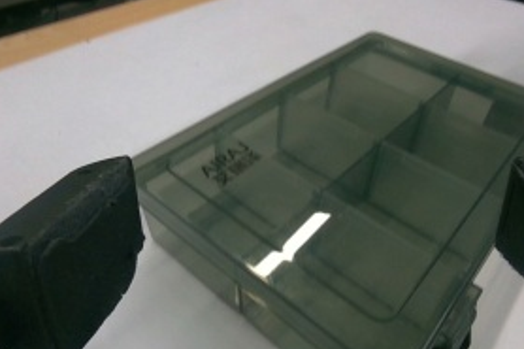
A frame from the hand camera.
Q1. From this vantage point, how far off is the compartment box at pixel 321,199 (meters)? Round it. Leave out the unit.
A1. 0.16

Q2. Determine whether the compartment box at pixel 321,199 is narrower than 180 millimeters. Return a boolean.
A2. true

